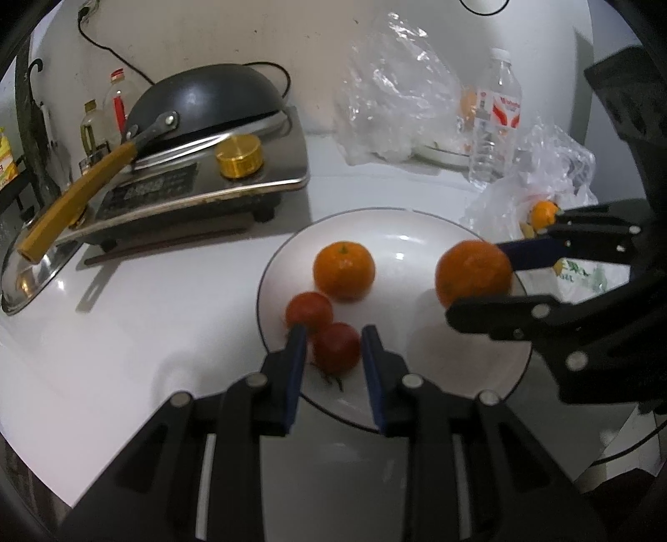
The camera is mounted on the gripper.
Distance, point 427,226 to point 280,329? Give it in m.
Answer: 0.15 meters
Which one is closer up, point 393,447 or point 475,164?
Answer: point 393,447
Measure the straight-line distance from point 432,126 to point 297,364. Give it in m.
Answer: 0.36 meters
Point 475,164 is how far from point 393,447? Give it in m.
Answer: 0.38 meters
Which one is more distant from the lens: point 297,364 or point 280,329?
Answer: point 280,329
